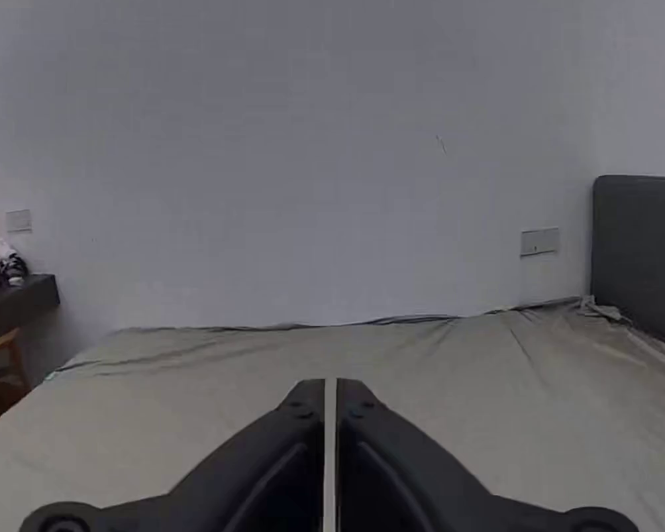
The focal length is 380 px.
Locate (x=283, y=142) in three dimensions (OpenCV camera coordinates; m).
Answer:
(-0.169, -0.419, 1.223)

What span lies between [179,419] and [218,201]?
0.74m

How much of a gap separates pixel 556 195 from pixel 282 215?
1035 mm

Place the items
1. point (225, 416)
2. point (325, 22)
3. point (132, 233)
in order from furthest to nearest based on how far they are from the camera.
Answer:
1. point (132, 233)
2. point (325, 22)
3. point (225, 416)

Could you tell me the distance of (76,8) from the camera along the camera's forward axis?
1.07m

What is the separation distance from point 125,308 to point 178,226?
0.43 meters

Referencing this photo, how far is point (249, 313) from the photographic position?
1373 millimetres

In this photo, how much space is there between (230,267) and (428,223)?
72.2cm

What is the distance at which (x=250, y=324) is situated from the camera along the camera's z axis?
138.4 centimetres

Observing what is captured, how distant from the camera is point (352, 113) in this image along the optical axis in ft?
3.93

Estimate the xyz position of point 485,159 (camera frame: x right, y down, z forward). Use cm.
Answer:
(54.6, -37.0, 123.1)

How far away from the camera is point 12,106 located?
1.17 m

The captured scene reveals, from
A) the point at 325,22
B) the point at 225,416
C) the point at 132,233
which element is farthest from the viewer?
the point at 132,233

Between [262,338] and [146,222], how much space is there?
1.997 feet

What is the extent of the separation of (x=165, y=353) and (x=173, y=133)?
77.4 centimetres

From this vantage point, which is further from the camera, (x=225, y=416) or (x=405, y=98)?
(x=405, y=98)

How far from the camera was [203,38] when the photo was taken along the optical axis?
3.706 ft

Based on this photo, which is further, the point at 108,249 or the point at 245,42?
the point at 108,249

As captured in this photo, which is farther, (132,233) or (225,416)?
(132,233)

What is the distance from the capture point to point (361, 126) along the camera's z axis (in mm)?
1210

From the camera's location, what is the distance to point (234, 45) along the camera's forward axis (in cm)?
113.8

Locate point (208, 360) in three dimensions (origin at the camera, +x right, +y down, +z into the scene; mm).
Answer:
(-394, 309, 1154)

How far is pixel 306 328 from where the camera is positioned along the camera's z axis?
137.0 cm
